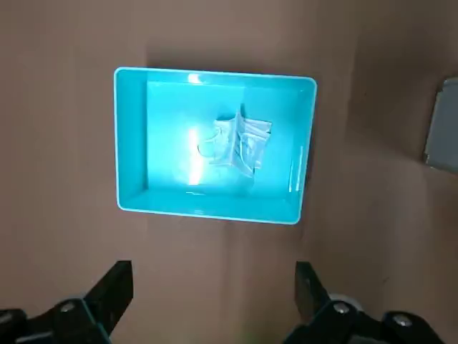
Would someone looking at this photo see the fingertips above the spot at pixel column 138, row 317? Yes.
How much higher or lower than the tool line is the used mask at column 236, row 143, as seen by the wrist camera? Up: 6.4 centimetres.
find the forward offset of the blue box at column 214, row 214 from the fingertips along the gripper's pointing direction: 32.6 centimetres.
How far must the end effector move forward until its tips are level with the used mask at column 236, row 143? 38.7 centimetres.
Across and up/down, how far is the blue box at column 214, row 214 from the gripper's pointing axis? Left: 2.5 centimetres and down: 5.9 centimetres.
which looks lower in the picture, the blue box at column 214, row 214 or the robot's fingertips The robot's fingertips.
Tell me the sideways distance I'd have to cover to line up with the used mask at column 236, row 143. Right: 1.4 centimetres.
